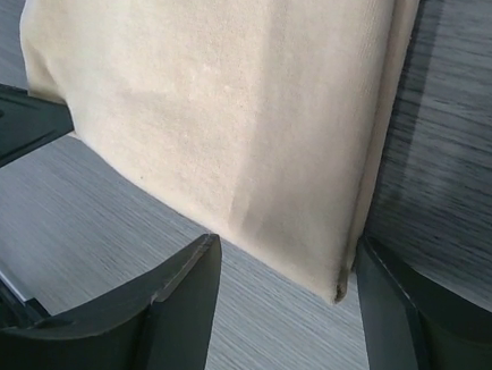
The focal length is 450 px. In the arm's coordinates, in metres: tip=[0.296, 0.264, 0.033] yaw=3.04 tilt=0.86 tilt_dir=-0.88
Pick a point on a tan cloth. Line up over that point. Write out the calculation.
Tan cloth: pixel (222, 57)
Spot straight below the gripper: (292, 243)
Offset right in the picture ≈ -0.034 m
Offset up in the picture ≈ 0.061 m
Picture right, in the arm's axes = (cos(yaw), sin(yaw)) = (cos(3.04), sin(3.04)) = (-0.995, 0.101)
Picture up, in the arm's axes = (-sin(yaw), cos(yaw)) = (-0.101, -0.995)
Move = offset right × picture right + offset up × picture up = -0.034 × (-0.995, 0.101) + 0.061 × (-0.101, -0.995) = (0.028, -0.064) m
Goal = tip + move = (0.296, 0.264) + (0.028, -0.064) = (0.324, 0.200) m
Length of the move = √(0.028² + (-0.064)²) = 0.070 m
Lined up already (within 0.02 m)? 0.070 ≥ 0.02, so no
